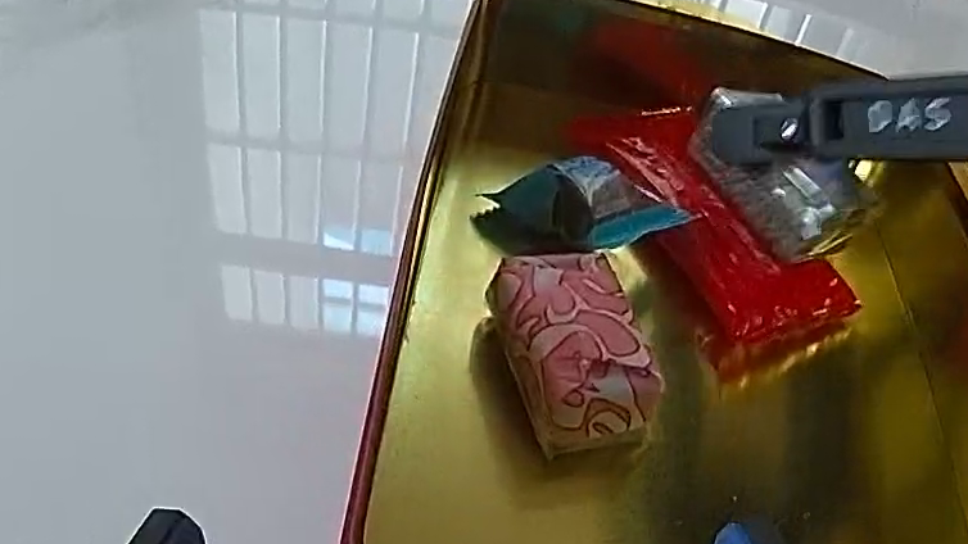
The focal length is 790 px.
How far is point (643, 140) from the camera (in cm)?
27.8
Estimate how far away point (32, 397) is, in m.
0.190
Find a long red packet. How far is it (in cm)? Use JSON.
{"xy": [761, 299], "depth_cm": 23.3}
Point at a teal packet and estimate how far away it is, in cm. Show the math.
Pixel: (577, 200)
Endpoints: (493, 204), (669, 204)
Apparent span = 669 - 493 = 176 px
Actual span: about 5.6 cm
Depth = focal length * actual span / apparent span = 790 * 5.6 / 176 = 25.1 cm
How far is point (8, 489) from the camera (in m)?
0.171
